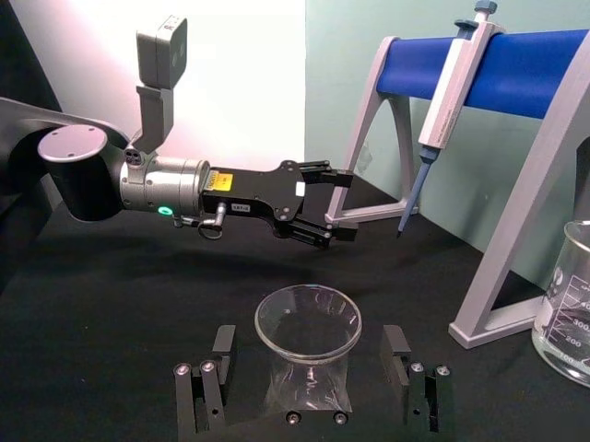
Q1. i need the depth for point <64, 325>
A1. 35.6 centimeters

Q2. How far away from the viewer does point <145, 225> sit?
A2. 56.5 centimeters

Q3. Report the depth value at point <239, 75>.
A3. 97.6 centimeters

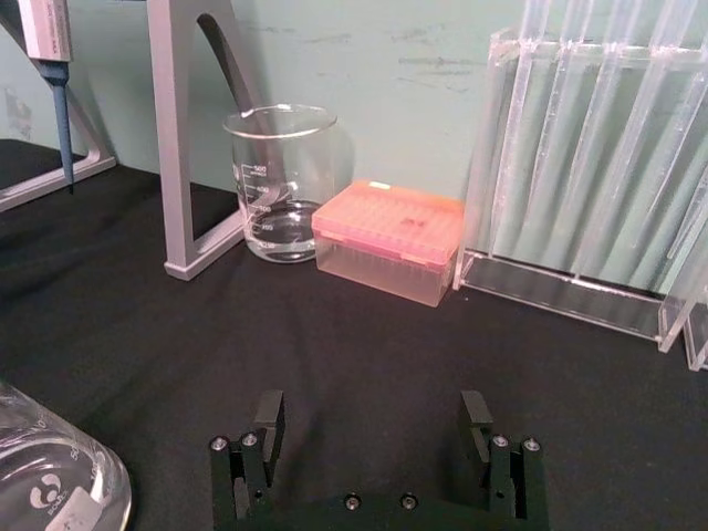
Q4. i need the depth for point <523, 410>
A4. 25.9 centimeters

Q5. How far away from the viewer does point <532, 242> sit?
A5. 37.6 centimeters

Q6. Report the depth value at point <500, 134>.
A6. 33.7 centimeters

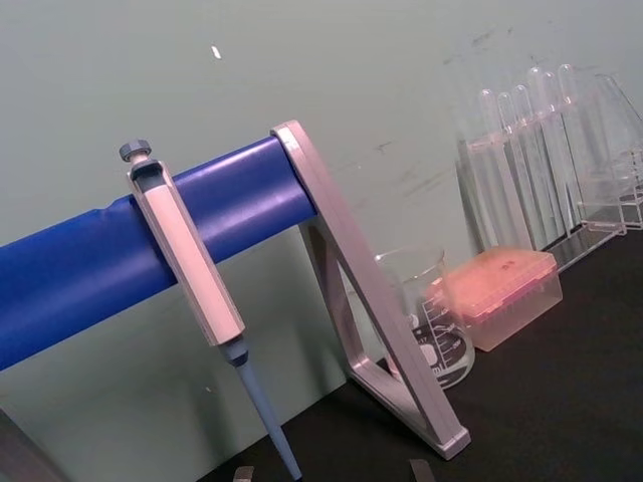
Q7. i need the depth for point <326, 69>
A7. 46.1 centimeters

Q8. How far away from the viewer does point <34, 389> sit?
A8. 36.8 centimeters

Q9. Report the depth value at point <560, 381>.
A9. 33.2 centimeters

